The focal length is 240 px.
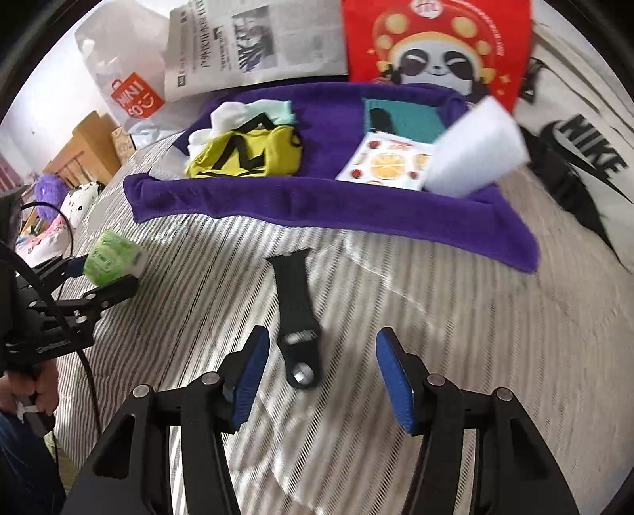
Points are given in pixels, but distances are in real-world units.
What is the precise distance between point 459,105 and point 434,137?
79 millimetres

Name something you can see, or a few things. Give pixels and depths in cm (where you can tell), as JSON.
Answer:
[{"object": "pack", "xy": [113, 257], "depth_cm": 14.5}, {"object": "white Nike bag", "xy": [574, 130]}, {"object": "black watch strap", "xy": [295, 301], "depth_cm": 15.3}]

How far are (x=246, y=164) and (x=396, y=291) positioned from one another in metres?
0.165

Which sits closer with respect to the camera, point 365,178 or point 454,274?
point 454,274

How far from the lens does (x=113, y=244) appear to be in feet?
0.500

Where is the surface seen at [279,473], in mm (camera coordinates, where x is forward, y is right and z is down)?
(101, -24, 117)

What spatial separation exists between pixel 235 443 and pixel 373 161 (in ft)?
0.733

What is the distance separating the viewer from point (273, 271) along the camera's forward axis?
0.546 ft

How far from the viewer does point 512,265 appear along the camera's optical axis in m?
0.139

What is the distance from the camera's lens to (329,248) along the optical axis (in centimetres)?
16.9

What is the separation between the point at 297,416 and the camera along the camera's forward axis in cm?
11.9

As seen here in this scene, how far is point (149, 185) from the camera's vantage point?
192mm

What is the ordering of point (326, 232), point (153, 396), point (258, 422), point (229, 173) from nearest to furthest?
point (153, 396)
point (258, 422)
point (326, 232)
point (229, 173)

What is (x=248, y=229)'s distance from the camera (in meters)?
0.189

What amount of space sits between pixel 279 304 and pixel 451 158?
15.2cm

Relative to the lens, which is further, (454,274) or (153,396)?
(454,274)

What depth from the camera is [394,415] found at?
0.367 ft

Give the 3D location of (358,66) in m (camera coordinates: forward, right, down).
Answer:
(0.229, 0.047, -0.260)
